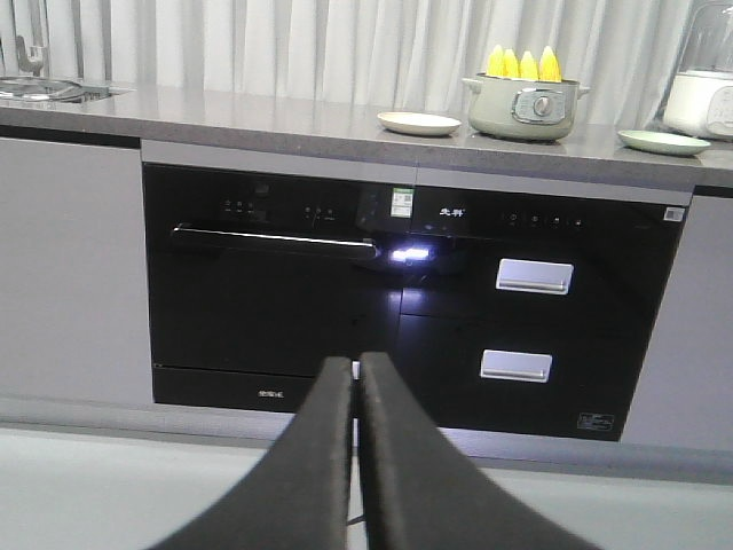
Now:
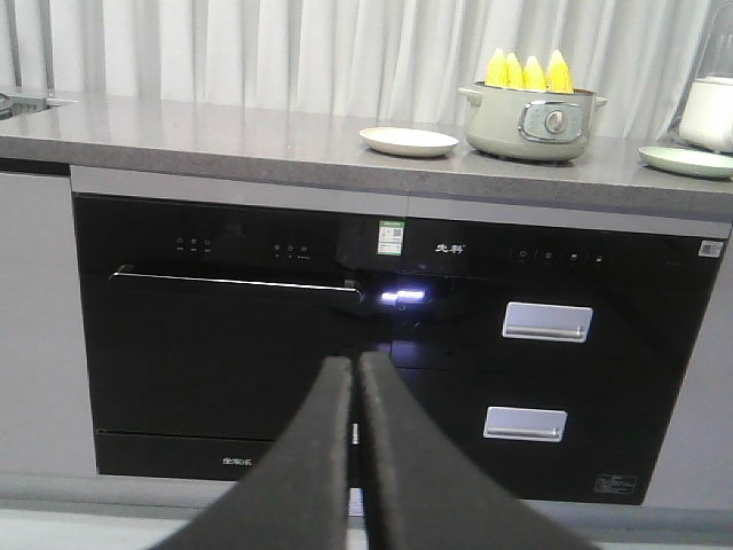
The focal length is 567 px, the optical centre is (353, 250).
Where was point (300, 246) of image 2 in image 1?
[327, 209]
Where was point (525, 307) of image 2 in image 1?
[515, 263]
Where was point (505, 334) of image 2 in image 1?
[498, 286]
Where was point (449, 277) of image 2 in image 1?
[451, 237]
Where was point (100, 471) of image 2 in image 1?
[155, 401]
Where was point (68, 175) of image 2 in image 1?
[139, 148]
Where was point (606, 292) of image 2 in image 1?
[584, 251]
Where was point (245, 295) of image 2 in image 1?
[281, 248]
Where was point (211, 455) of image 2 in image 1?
[249, 388]
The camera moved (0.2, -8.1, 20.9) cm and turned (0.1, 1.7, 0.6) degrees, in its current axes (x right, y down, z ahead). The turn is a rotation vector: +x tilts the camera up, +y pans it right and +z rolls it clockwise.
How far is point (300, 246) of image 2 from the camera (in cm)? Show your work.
Match in image 1: (327, 209)
Lens distortion: small
Without the rotation = (327, 209) rotated by (-0.1, -1.7, -0.6) degrees = (310, 210)
Parallax in y = 210 - 246 = -36 px
Pixels from centre = 210 - 250 = -40 px
Depth = (focal length × move down - pixels from centre × move ahead) / parallax = (567 × (-8.1) - (-40) × 20.9) / (-36) = (-4592.7 - (-836)) / (-36) = -3756.7 / (-36) = 104.4 cm
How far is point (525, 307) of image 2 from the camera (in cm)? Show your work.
Match in image 1: (515, 263)
Lens distortion: small
Without the rotation = (515, 263) rotated by (-0.1, -1.7, -0.6) degrees = (497, 262)
Parallax in y = 262 - 307 = -45 px
Pixels from centre = 262 - 250 = 12 px
Depth = (focal length × move down - pixels from centre × move ahead) / parallax = (567 × (-8.1) - 12 × 20.9) / (-45) = (-4592.7 - 250.8) / (-45) = -4843.5 / (-45) = 107.6 cm
